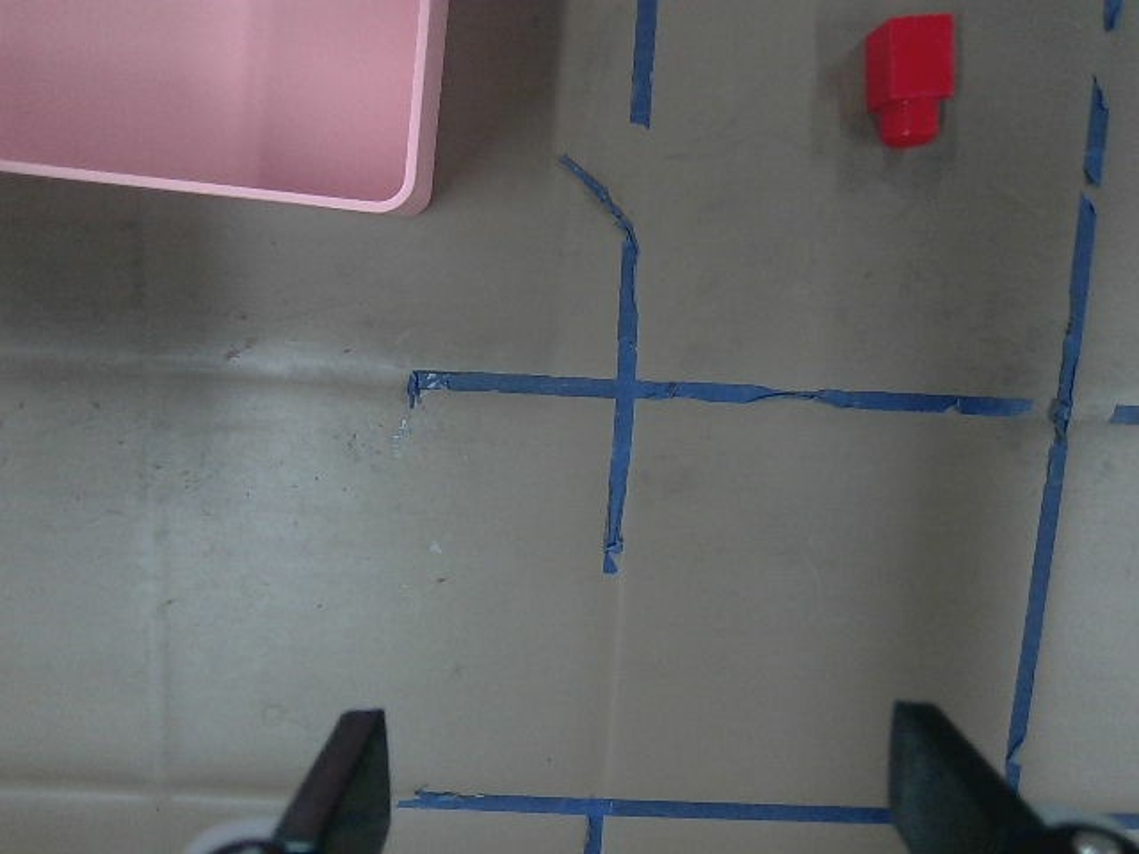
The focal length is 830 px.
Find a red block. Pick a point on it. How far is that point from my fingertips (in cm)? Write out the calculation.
Where the fingertips would meet: pixel (633, 724), depth: about 16.0 cm
Red block: pixel (912, 61), depth: about 38.9 cm
Forward = object depth - fingertip depth = 38.9 - 16.0 = 22.9 cm
Right of the fingertips: about 14.8 cm
Down from the fingertips: about -23.0 cm
Total distance = sqrt(forward^2 + right^2 + down^2) = sqrt(22.9^2 + 14.8^2 + (-23.0)^2) = 35.7 cm
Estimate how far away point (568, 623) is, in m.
0.458
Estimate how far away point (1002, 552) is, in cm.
45.8
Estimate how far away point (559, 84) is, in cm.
41.8
